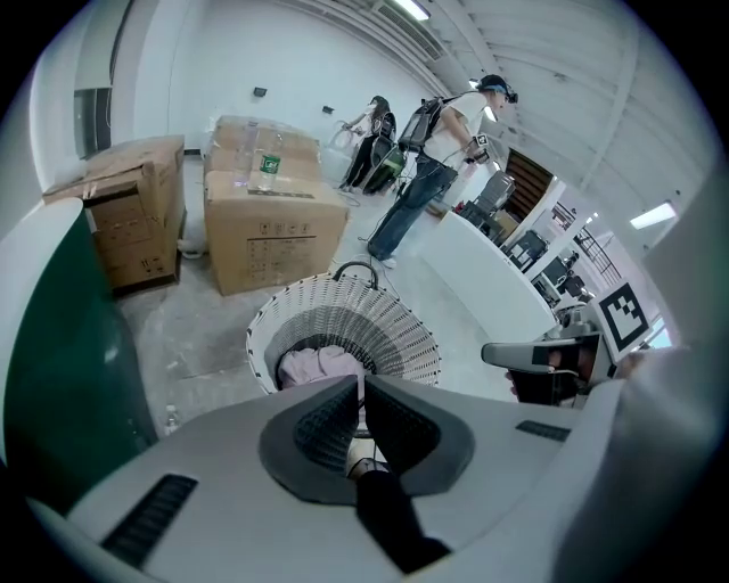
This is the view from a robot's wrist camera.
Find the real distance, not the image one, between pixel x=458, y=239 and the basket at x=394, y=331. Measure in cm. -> About 140.1 cm
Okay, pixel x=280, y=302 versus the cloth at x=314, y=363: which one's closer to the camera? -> Pixel x=280, y=302
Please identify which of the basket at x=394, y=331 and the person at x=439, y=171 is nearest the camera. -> The basket
